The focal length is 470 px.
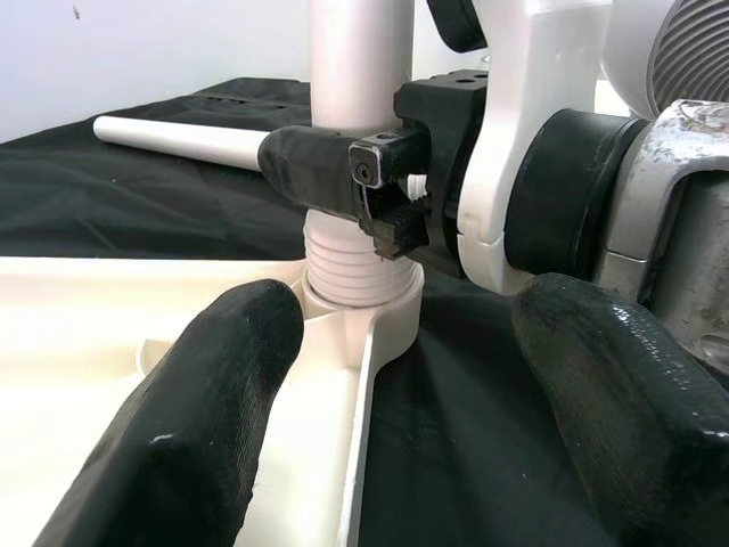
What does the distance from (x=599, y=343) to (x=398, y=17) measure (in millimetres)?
104

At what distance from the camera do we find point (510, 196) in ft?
0.349

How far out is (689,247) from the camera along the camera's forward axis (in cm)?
9.0

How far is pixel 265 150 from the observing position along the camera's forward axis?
146 millimetres

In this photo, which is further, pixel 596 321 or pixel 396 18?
pixel 396 18

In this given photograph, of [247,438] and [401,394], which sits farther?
[401,394]

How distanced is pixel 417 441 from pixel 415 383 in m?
0.027

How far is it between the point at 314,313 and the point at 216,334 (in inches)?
4.51

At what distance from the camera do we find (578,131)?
0.102 meters

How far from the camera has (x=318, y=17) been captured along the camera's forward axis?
0.430 feet

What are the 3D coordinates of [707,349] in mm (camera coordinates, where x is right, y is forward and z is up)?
(68, 93, -16)

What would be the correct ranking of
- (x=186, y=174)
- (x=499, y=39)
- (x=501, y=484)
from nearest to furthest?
(x=499, y=39) < (x=501, y=484) < (x=186, y=174)

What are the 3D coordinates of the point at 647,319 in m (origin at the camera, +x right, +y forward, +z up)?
(0.042, 0.070, -0.007)

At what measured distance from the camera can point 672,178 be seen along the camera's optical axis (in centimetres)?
8.5

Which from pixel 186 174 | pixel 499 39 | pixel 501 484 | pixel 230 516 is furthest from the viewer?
pixel 186 174

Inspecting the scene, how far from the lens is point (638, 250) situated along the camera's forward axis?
9.3 centimetres

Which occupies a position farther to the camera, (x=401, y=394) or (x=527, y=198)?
(x=401, y=394)

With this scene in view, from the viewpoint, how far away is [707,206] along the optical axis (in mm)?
85

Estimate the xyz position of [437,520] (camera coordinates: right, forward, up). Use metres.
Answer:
(0.021, 0.143, -0.077)

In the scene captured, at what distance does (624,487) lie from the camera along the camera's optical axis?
0.209 ft

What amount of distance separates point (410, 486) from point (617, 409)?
10.5 cm

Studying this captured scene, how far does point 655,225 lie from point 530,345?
3.3cm
